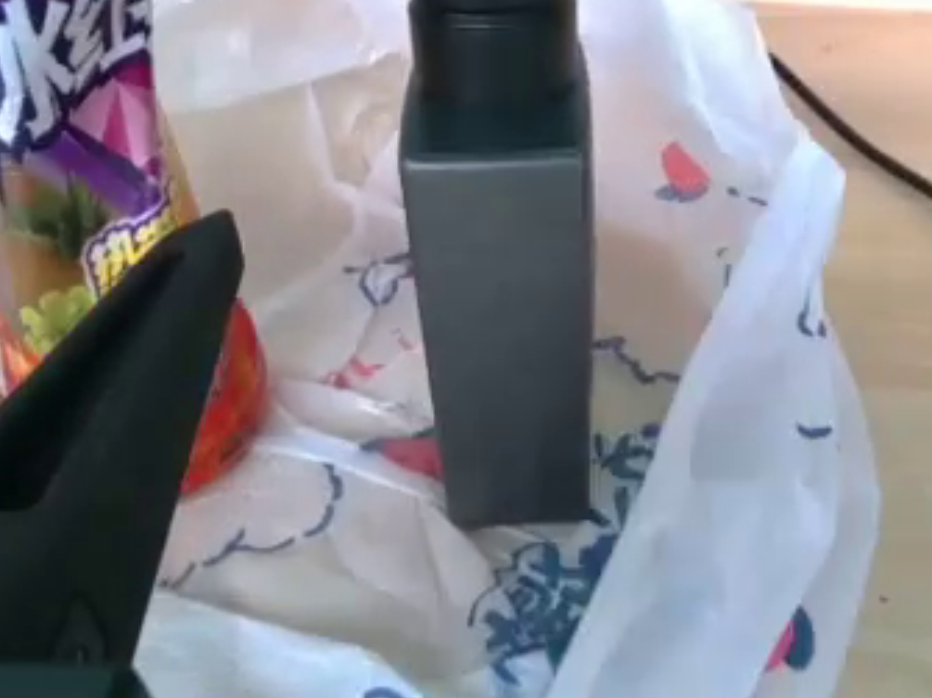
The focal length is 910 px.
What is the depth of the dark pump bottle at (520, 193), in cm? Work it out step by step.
Actual size ≈ 3.3 cm
Edge pixels: (405, 197), (591, 191)
Size in pixels = √((591 - 405)² + (197 - 191)²) = 186 px
Depth = focal length · actual size / size in pixels = 910 · 3.3 / 186 = 16.1 cm
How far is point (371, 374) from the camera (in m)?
0.25
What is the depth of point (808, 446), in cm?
16.9
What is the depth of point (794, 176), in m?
0.19
